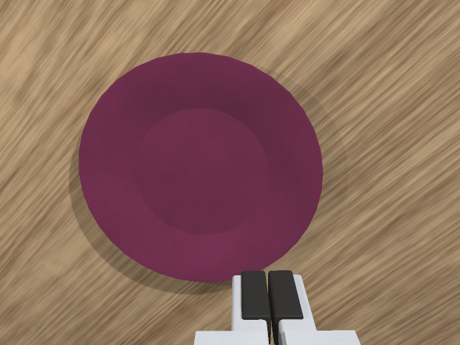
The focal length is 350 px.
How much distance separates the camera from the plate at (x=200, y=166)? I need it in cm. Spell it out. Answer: thirty-seven centimetres
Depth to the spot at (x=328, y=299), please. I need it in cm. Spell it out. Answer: forty-two centimetres
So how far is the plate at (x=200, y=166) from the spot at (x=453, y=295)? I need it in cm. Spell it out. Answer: thirty-three centimetres
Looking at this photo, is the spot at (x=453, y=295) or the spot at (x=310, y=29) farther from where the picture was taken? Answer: the spot at (x=453, y=295)
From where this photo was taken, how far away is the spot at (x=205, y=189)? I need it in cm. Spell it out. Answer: thirty-eight centimetres
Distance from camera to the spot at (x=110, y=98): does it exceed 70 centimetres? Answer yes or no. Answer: no
